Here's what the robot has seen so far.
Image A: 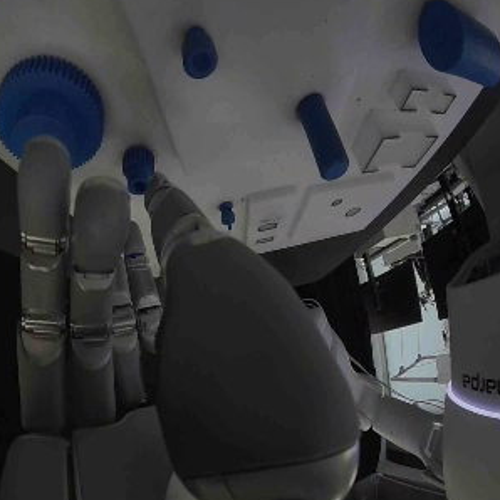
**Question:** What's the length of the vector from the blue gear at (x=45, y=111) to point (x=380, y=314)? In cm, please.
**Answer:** 187.8 cm

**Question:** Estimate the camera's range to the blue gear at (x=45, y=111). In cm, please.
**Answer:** 6.5 cm

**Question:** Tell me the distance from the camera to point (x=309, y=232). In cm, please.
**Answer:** 33.4 cm

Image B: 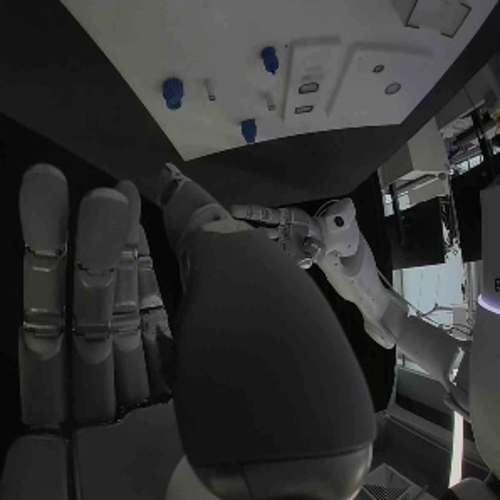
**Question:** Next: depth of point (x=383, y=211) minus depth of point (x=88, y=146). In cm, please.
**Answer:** 129.5 cm

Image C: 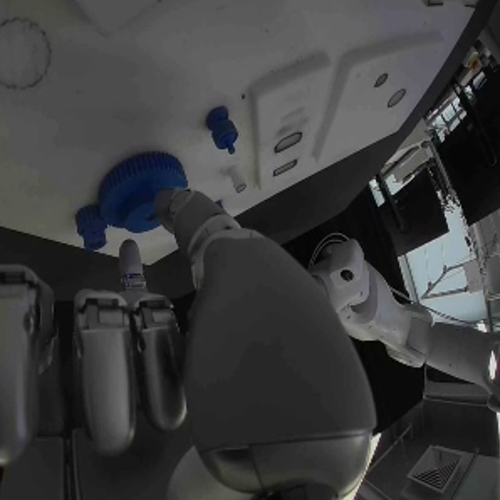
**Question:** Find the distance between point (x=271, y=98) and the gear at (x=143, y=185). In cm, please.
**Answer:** 8.4 cm

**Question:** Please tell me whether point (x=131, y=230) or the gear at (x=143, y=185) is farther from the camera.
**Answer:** point (x=131, y=230)

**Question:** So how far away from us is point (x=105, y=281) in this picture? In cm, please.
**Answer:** 25.9 cm

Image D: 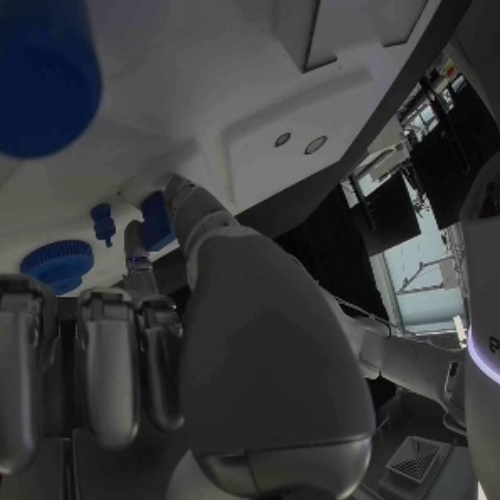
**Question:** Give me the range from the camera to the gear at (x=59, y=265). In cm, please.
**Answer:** 11.7 cm

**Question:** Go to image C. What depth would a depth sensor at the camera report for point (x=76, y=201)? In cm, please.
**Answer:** 11.0 cm

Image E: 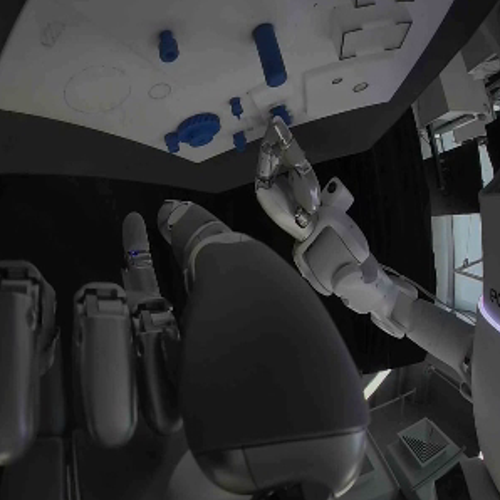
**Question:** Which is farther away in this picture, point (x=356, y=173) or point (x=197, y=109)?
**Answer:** point (x=356, y=173)

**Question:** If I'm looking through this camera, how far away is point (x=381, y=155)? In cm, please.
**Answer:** 142.7 cm

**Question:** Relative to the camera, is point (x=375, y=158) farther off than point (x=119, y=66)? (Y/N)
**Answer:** Y

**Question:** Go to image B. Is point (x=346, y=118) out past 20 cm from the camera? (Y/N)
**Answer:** Y

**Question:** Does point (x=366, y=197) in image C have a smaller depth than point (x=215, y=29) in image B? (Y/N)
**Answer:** N

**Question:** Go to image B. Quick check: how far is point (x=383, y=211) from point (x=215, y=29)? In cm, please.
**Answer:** 170.8 cm

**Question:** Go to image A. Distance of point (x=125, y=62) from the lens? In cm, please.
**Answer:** 8.2 cm

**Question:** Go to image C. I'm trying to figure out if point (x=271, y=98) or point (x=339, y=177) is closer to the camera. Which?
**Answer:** point (x=271, y=98)

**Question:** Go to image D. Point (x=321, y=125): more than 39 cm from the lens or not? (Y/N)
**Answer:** N

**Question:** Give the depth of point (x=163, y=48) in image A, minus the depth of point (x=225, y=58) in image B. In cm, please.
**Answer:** -11.6 cm

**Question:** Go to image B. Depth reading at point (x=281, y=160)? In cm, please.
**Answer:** 44.6 cm

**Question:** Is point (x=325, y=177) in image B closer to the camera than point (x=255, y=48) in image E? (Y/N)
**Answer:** N

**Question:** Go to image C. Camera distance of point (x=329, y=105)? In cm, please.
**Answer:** 16.1 cm

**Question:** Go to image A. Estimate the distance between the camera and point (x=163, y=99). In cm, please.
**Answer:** 9.4 cm

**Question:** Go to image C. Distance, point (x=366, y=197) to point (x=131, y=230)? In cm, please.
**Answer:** 168.9 cm

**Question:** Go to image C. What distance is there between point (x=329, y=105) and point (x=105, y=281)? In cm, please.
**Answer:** 30.3 cm

